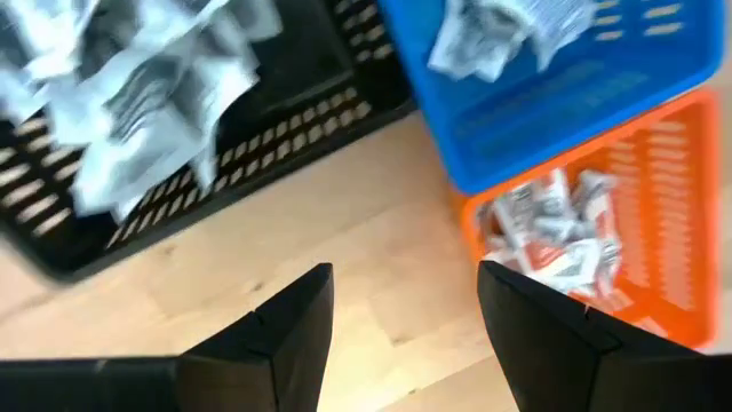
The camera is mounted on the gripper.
Q: To aim the TCP right at the black basket near <229, 149>, is that up or down in the image?
A: Up, toward the black basket near <229, 149>.
Q: how far ahead of the gripper tips is the black basket near <229, 149> along its axis
A: 6.8 centimeters ahead.
Q: is the black basket near <229, 149> left of the jaws
(yes/no)
A: Yes.
